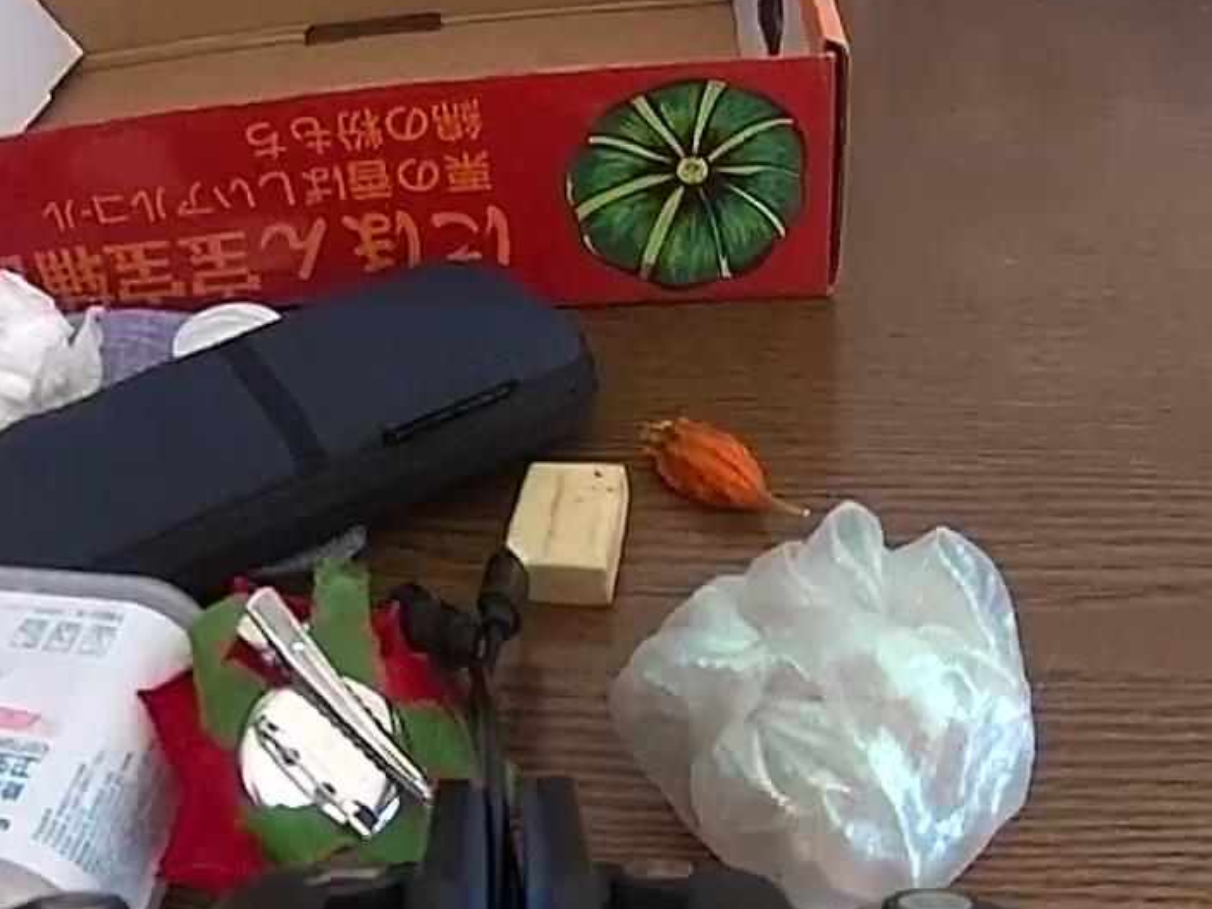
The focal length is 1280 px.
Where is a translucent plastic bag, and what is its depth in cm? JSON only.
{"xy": [825, 711], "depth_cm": 17.5}
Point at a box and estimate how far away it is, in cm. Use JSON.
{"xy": [510, 6], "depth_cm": 49.7}
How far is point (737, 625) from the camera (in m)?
0.19
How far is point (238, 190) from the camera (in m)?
0.31
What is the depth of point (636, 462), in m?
0.29
